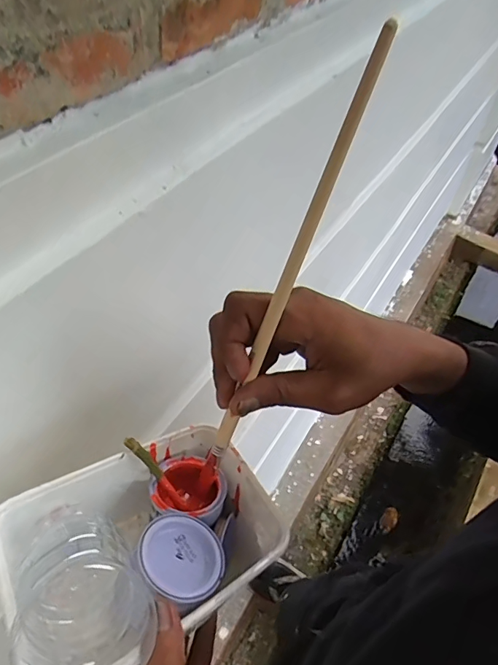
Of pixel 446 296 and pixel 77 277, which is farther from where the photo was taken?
pixel 446 296

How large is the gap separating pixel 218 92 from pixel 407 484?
1.768 m

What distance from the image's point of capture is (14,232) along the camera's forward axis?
11.32 inches

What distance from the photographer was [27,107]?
0.941 ft

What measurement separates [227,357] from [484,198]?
2.778m

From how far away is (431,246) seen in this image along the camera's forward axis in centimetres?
225.0

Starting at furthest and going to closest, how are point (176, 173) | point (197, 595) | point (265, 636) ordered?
1. point (265, 636)
2. point (176, 173)
3. point (197, 595)

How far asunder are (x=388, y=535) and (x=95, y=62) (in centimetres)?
185.3

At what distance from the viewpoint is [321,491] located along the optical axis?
1.600 m

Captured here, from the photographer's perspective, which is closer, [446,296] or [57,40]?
[57,40]

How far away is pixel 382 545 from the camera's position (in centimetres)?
169.4

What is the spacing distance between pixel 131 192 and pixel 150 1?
13.2cm

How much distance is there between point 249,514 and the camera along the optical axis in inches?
12.76

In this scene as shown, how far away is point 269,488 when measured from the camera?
4.809 ft

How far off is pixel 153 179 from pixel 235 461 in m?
0.238

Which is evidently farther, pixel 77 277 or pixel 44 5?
pixel 77 277

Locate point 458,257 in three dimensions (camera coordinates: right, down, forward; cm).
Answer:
(105.9, -37.4, 233.1)

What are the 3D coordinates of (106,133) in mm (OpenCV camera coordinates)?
(-102, -140, 326)

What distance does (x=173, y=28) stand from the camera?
36.7cm

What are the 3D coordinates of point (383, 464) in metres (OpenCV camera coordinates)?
(0.558, 0.554, 1.846)

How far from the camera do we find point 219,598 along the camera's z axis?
0.253 meters

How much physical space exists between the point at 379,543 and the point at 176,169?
5.625 ft

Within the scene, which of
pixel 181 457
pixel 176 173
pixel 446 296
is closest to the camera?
pixel 181 457
